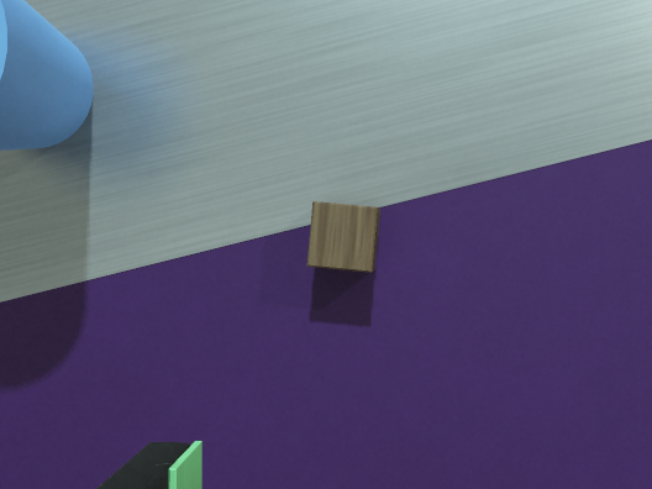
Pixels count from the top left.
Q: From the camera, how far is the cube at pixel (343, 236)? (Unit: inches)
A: Approx. 11.6 inches
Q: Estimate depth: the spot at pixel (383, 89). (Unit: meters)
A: Approx. 0.317 meters
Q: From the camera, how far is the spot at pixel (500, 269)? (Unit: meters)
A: Approx. 0.314 meters
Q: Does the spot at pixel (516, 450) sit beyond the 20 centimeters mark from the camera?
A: Yep
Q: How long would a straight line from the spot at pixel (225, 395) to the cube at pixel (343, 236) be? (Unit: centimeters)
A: Approx. 8.5 centimeters
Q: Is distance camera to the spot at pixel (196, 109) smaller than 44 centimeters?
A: Yep
